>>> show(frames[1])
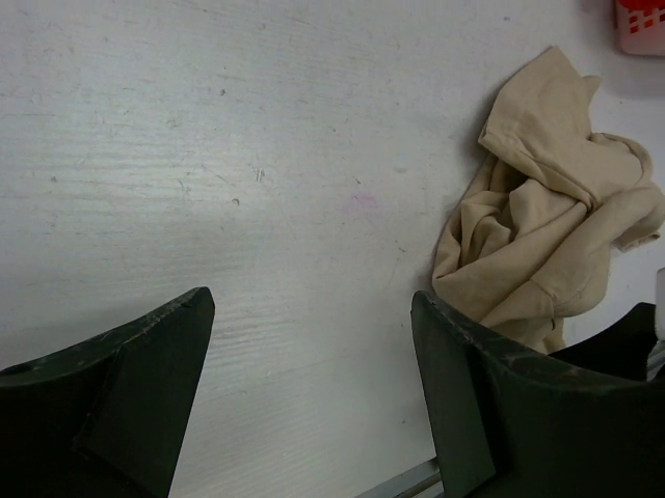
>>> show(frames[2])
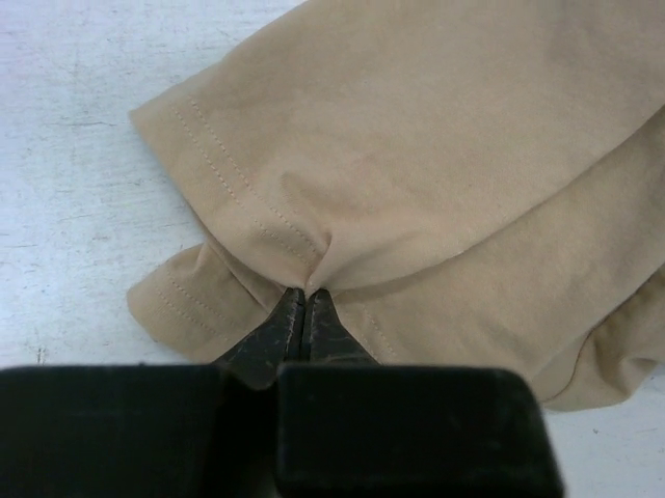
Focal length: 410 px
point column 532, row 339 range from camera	15 centimetres
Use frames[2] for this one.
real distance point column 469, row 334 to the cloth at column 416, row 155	7 centimetres
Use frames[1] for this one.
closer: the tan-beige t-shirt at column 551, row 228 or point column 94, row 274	point column 94, row 274
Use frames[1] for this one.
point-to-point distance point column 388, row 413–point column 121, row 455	22 centimetres
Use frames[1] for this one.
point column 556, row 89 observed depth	36 centimetres
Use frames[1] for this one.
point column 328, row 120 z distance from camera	24 centimetres
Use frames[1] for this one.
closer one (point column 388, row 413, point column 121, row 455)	point column 121, row 455
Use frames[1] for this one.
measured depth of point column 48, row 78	17 centimetres
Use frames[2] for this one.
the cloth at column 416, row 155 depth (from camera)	15 centimetres
